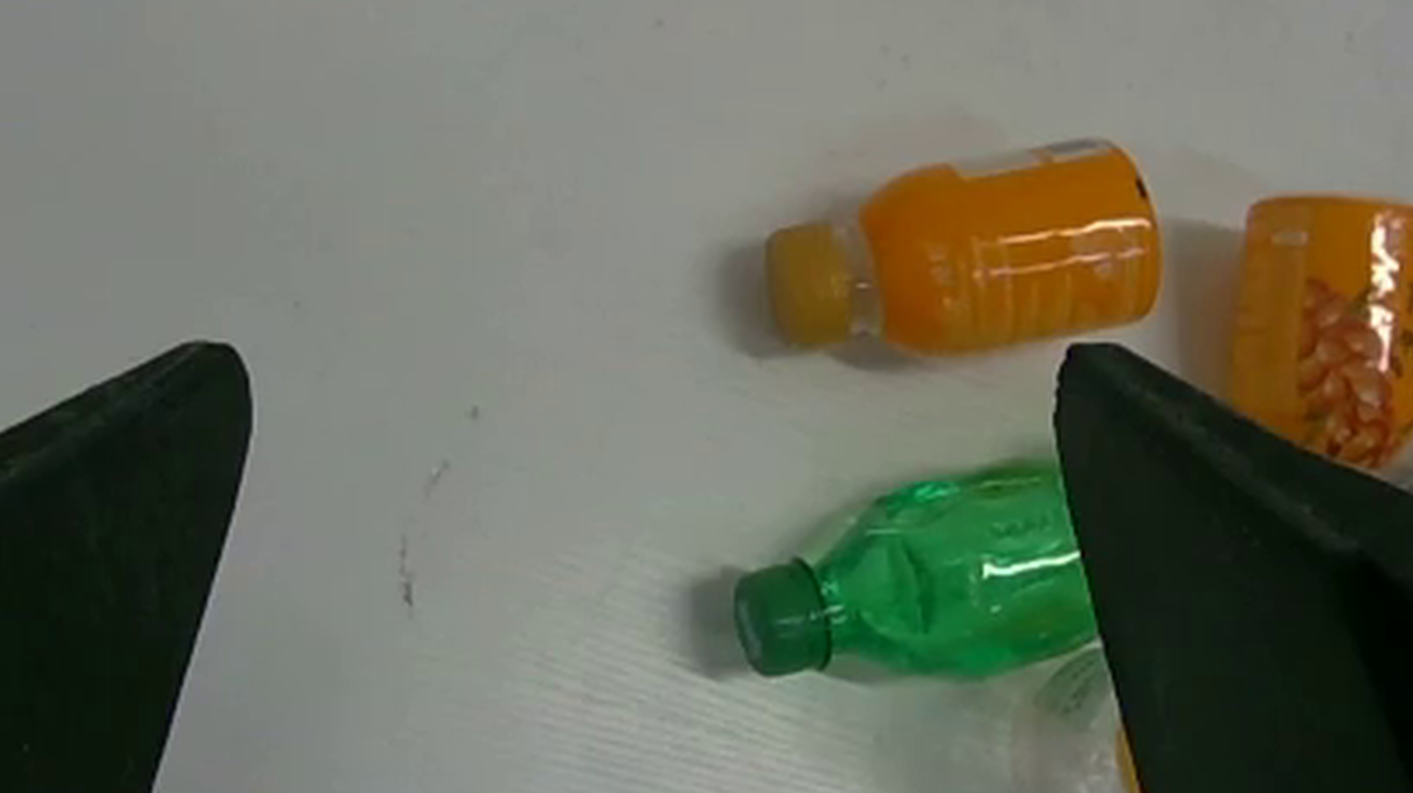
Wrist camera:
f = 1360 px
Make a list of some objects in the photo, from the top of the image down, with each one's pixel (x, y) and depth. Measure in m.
orange bottle: [1058, 240], 0.410 m
green plastic bottle: [978, 573], 0.392 m

